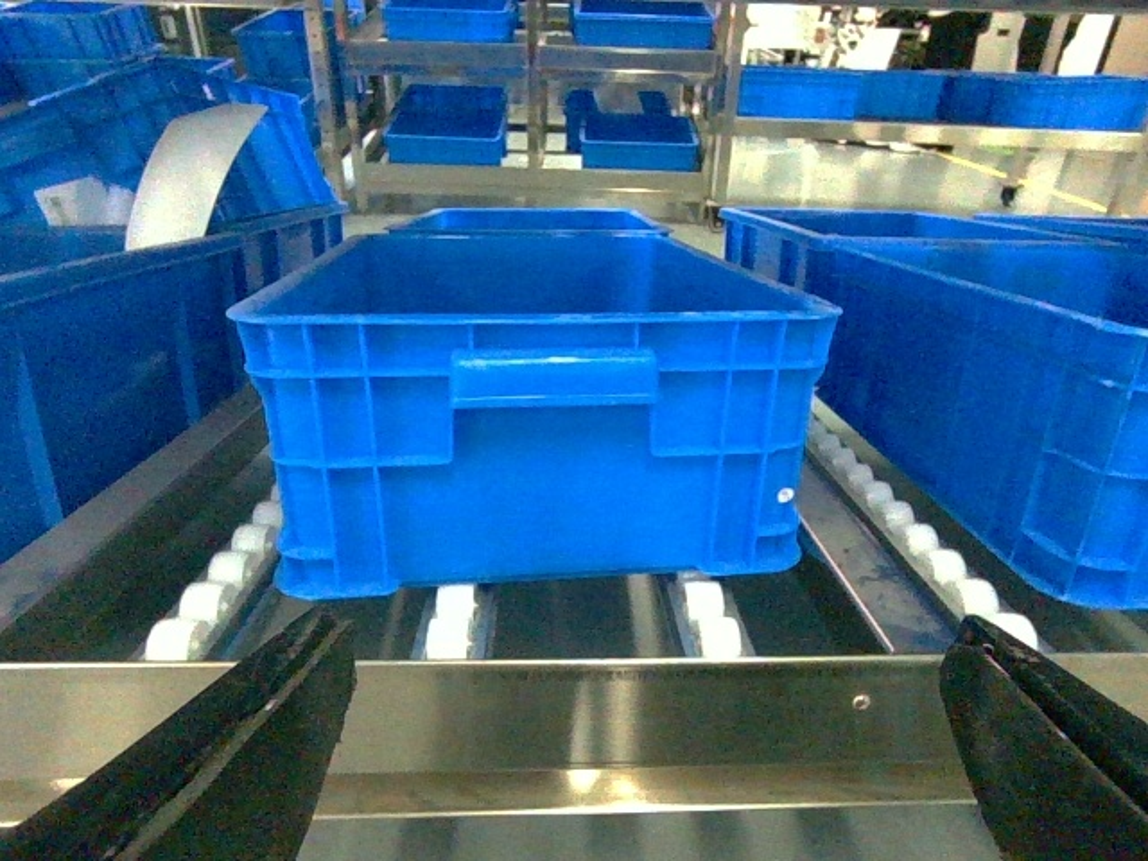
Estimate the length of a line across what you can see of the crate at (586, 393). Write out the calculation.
Physical span ≈ 28.9 cm
Opposite edges: (268, 411), (814, 381)
Span in pixels = √((814 - 268)² + (411 - 381)²) = 547 px
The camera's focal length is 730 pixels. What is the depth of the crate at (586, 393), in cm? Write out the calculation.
Depth = focal length × physical span / span in pixels = 730 × 28.9 / 547 = 38.6 cm
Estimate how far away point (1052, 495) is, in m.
0.42
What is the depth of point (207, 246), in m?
0.64
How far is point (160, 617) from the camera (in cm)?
43.4
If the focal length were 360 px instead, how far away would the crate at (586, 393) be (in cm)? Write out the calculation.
Depth = focal length × physical span / span in pixels = 360 × 28.9 / 547 = 19.0 cm
